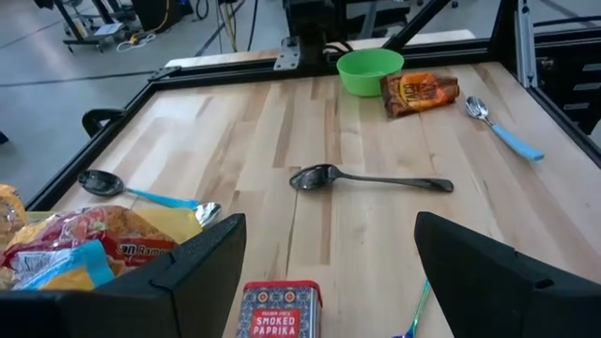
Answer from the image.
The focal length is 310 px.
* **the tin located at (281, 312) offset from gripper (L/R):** Left: 1.1 inches
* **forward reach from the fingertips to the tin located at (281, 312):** 3.4 inches
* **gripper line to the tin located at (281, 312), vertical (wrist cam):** Down: 5.0 inches
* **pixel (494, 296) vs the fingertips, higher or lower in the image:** Lower
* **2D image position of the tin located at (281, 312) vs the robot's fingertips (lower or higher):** Lower
